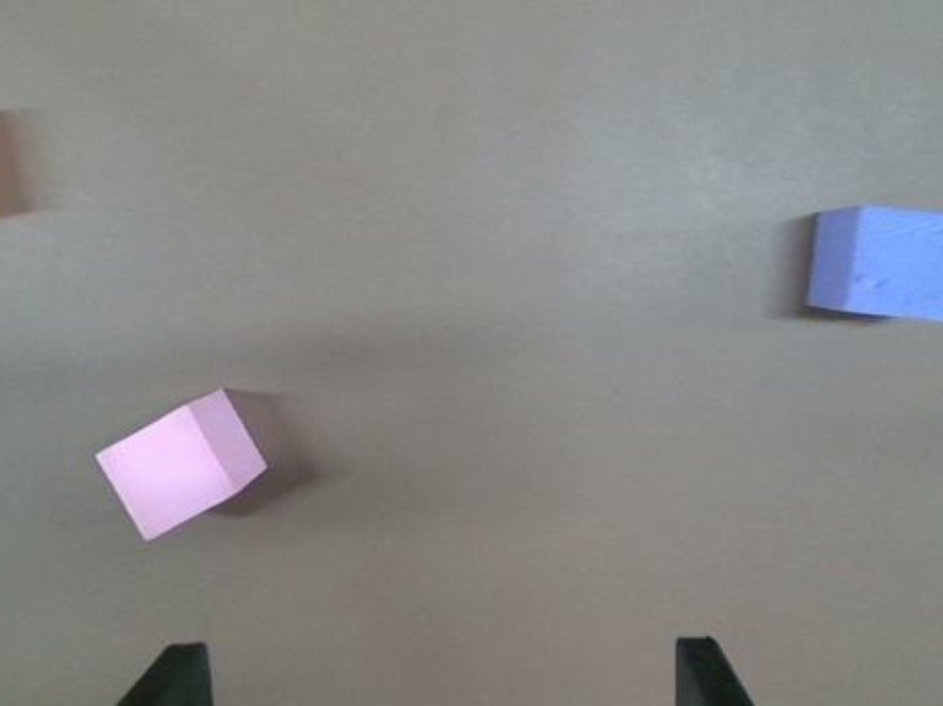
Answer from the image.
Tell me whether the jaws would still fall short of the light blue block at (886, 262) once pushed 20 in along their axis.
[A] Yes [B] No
B
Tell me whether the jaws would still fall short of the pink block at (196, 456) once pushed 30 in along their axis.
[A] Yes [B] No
B
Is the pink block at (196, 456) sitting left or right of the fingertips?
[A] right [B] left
B
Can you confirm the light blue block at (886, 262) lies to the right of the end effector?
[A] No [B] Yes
B
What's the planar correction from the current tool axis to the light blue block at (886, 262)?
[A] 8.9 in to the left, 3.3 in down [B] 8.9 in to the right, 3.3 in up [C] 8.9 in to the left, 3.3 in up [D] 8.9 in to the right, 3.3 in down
B
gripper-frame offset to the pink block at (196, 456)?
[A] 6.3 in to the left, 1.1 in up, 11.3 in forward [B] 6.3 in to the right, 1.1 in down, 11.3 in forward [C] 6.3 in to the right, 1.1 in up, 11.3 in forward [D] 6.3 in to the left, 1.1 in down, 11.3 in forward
D
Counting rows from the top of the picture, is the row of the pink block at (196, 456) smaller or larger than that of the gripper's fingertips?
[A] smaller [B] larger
A
